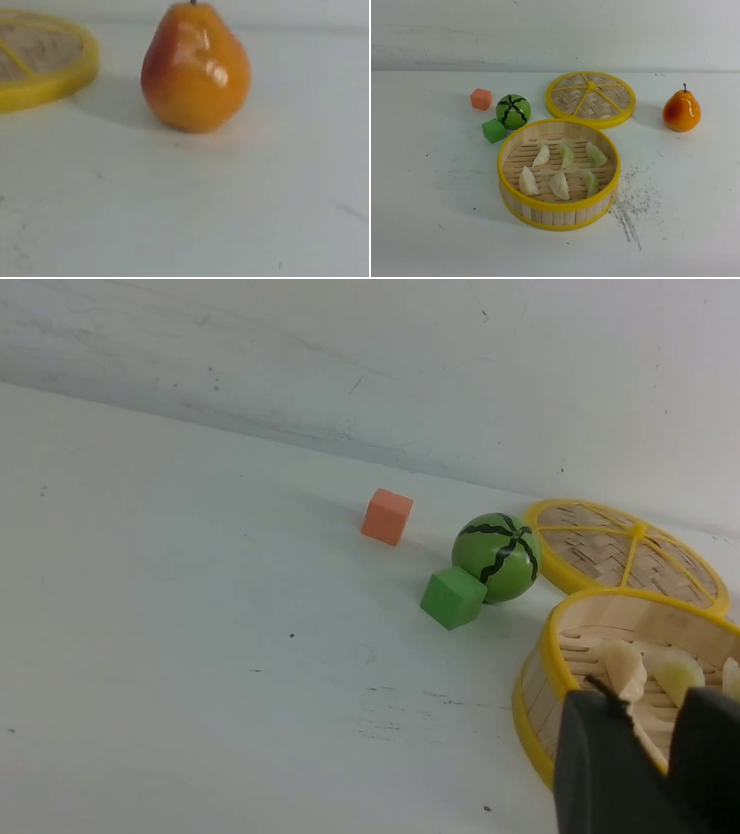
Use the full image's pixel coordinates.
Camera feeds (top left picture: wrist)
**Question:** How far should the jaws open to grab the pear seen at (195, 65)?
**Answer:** 7.2 cm.

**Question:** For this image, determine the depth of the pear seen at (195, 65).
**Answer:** 48.4 cm.

